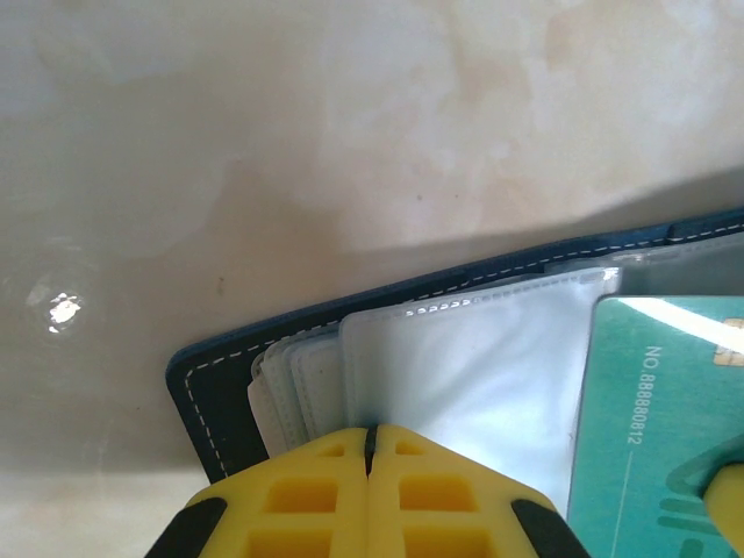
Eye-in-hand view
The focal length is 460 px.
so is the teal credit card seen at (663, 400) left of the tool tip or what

No

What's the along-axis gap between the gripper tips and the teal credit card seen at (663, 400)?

The teal credit card seen at (663, 400): 0.007 meters.

